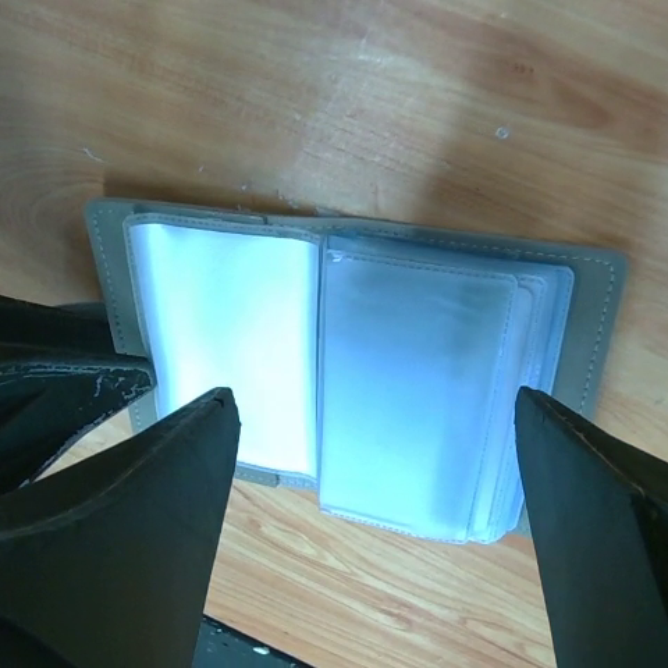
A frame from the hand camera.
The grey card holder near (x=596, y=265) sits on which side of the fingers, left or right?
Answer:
Right
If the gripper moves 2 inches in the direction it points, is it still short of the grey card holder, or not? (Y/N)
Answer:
N
